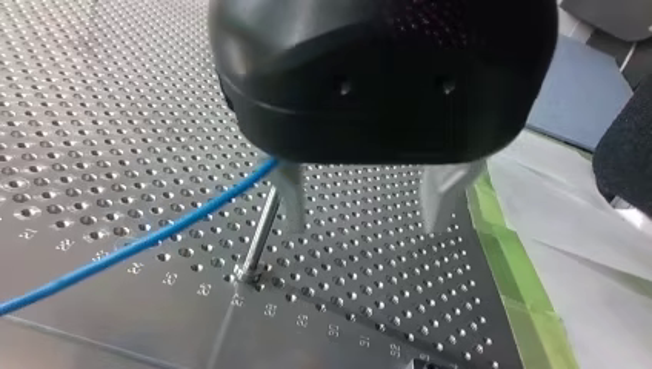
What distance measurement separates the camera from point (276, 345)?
0.256 metres

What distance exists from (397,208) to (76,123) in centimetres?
27.6

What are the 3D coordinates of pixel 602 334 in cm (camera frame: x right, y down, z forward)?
(22.0, 11.0, 38.0)

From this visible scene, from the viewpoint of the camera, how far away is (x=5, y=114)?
13.37 inches

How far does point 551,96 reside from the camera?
1.013 metres

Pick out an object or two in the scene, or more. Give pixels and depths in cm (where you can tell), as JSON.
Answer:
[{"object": "thin upright post", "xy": [259, 243], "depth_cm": 27.8}, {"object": "cable", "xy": [139, 243]}]

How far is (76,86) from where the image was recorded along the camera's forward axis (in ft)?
1.322

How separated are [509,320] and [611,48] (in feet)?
3.944

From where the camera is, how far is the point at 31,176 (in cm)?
29.5

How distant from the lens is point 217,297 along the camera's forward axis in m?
0.269

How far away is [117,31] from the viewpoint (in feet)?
1.755

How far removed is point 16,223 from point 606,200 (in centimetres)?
82.3

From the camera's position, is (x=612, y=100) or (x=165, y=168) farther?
(x=612, y=100)

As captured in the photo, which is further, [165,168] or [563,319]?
[563,319]

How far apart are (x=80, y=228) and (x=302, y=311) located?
0.139 m

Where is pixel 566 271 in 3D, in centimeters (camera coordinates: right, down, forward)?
(22.5, 6.9, 44.8)

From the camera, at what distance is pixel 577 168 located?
80.4cm

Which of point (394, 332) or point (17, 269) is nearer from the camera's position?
point (17, 269)
